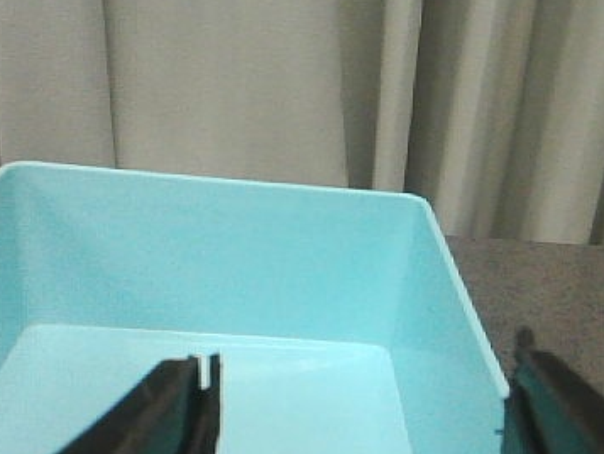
I need the actual distance from the blue box near (430, 285) to the spot at pixel (78, 278), not the on-screen one. Use centimetres. Number only. -> 21.2
What's the spatial distance between the spot at pixel (246, 324) and the spot at pixel (41, 426) (centimetres)? Number only. -> 13.5
Which has the larger distance to the camera, the blue box near (430, 285) or the spot at pixel (198, 268)? -> spot at pixel (198, 268)
